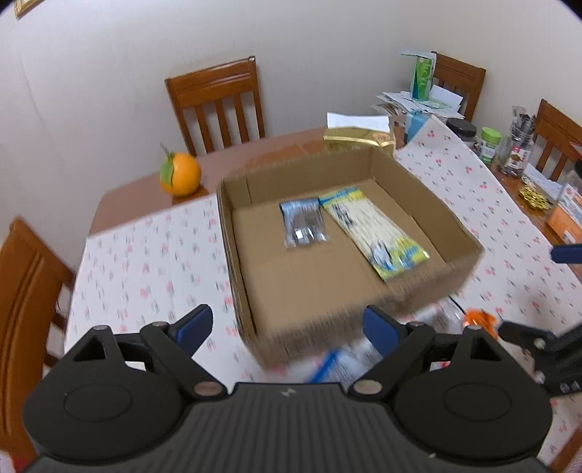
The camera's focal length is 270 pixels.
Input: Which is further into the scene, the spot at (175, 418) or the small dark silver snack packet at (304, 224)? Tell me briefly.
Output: My answer is the small dark silver snack packet at (304, 224).
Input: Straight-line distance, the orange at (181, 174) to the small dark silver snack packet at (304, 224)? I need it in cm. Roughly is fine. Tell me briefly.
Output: Close to 24cm.
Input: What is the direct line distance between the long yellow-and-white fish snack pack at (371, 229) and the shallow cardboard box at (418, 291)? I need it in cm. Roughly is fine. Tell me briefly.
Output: 12cm
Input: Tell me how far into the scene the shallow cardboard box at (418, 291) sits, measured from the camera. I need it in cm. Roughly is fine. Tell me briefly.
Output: Maybe 22cm.
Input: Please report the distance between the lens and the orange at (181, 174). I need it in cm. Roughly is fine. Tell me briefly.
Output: It's roughly 43cm from the lens.
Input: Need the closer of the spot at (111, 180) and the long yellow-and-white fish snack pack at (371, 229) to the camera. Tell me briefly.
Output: The long yellow-and-white fish snack pack at (371, 229) is nearer the lens.
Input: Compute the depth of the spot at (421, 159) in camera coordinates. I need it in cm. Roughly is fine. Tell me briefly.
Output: Its depth is about 49cm.
